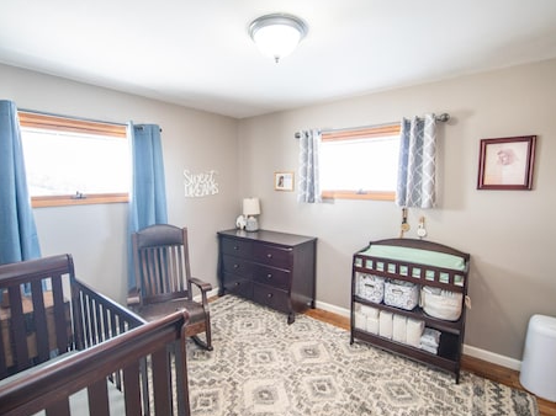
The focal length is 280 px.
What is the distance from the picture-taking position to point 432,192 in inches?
94.8

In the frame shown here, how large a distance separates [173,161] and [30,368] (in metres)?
2.13

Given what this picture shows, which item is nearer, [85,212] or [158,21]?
[158,21]

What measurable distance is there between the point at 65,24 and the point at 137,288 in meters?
1.94

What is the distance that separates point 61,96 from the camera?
230 centimetres

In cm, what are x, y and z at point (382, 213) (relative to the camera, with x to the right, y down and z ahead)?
(102, 5, 277)

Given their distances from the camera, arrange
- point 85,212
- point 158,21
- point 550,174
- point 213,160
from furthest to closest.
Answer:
point 213,160
point 85,212
point 550,174
point 158,21

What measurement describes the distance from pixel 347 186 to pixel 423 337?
1.55 metres

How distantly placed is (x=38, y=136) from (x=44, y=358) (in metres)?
1.68

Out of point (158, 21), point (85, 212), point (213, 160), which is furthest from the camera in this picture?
point (213, 160)

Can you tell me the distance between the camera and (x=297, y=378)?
83.3 inches

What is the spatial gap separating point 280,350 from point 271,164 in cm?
213

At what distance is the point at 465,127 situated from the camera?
233 cm

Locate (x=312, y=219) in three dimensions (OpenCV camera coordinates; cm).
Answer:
(39, 14, 329)

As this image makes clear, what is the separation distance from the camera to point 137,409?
938 millimetres

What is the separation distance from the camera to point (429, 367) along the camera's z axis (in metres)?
2.24

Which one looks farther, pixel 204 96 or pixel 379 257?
pixel 204 96

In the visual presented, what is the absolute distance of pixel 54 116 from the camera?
2263 mm

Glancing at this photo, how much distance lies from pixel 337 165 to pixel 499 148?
1387mm

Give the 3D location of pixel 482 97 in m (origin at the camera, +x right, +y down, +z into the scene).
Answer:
(1.60, -0.87, 2.25)

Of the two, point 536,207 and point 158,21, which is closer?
point 158,21

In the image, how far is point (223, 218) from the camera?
3715mm

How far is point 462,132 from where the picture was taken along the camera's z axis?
2.35m
